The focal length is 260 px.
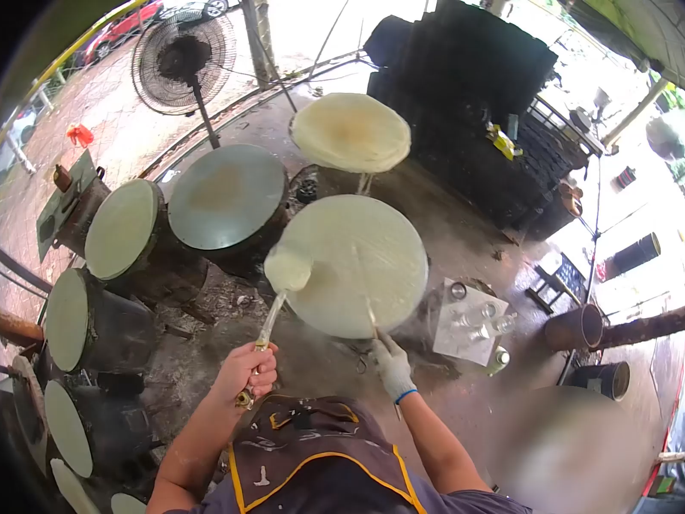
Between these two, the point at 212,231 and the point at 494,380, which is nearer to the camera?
the point at 212,231

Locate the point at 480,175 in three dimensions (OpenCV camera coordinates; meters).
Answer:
(0.842, -0.509, 1.404)

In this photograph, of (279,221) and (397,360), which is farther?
(279,221)

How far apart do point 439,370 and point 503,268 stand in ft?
2.910

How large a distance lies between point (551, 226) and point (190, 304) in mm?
2382

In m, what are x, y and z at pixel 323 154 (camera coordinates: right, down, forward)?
(-0.061, -0.310, 0.756)

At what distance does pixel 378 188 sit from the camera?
71.15 inches

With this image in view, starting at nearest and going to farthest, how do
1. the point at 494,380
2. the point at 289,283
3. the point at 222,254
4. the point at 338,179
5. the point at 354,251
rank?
the point at 289,283, the point at 354,251, the point at 222,254, the point at 338,179, the point at 494,380

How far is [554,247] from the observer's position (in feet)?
5.693

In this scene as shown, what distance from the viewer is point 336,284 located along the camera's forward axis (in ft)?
1.988

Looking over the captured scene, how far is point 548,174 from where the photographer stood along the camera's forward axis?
1.216 meters

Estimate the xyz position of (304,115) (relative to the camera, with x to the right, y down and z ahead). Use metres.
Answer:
(-0.132, -0.457, 0.759)

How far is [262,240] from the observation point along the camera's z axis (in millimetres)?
750

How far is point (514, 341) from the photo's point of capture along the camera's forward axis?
1.472m

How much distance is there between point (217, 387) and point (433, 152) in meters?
1.664

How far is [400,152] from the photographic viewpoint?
79.5 centimetres

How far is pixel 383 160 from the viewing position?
76.9 centimetres

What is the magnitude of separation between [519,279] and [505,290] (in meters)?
0.167

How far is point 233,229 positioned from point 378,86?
1.463 meters

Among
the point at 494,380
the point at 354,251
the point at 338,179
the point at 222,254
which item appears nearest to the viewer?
the point at 354,251

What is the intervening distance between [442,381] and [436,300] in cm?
66.7

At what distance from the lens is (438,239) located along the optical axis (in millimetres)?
1752

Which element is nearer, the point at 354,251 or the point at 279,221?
the point at 354,251
